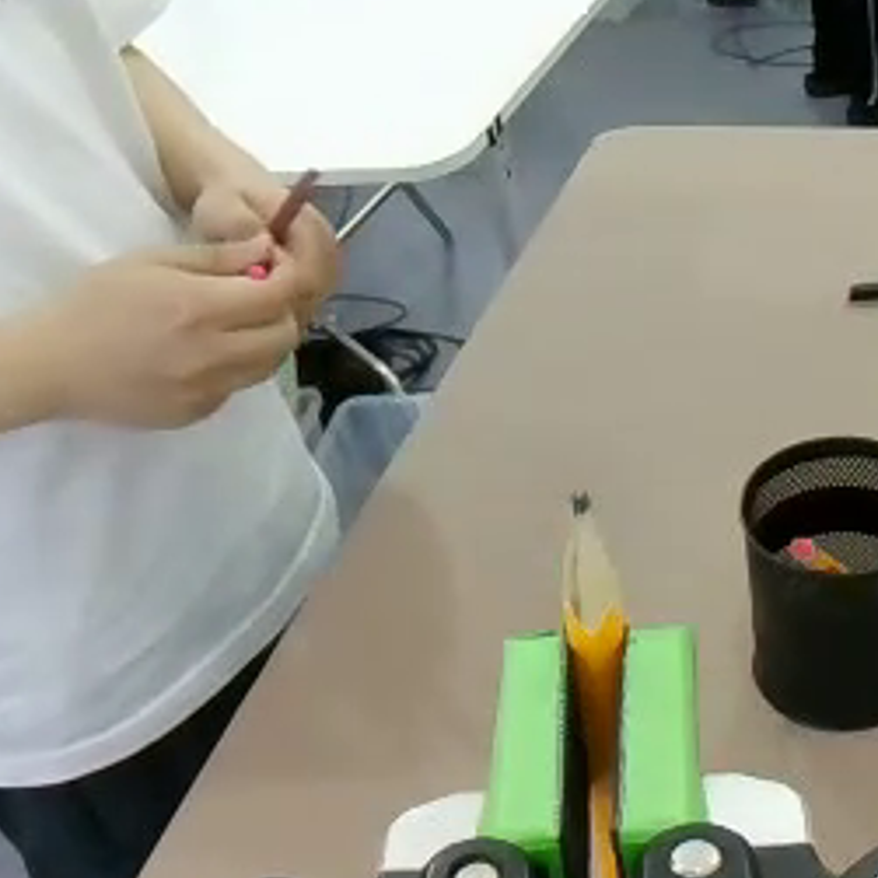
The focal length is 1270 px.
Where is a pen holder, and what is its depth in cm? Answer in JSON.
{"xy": [841, 515], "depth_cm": 55.1}
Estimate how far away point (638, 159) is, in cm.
99.6
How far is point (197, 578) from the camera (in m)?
0.698
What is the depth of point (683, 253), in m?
0.872
